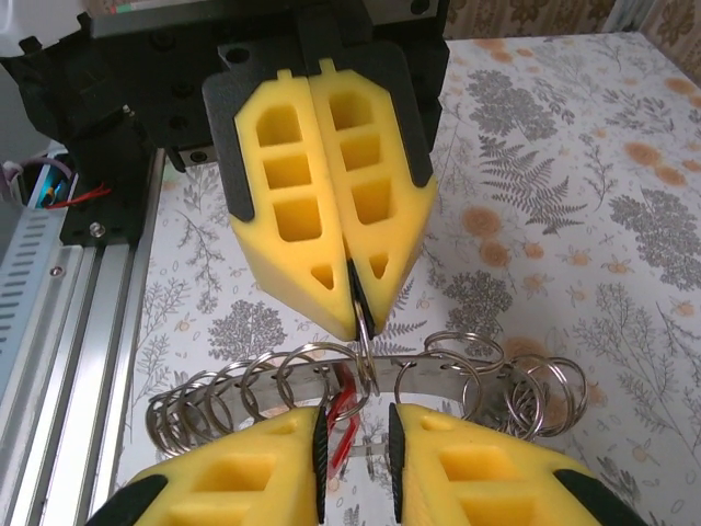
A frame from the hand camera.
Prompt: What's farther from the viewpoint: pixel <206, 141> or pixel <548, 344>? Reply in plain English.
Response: I'd go with pixel <548, 344>.

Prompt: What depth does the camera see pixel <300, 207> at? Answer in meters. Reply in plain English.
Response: Close to 0.104 metres.

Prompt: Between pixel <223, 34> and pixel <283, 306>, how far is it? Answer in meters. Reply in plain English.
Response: They're about 0.272 metres apart.

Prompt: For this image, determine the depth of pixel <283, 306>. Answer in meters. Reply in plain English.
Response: 0.367 metres, roughly.

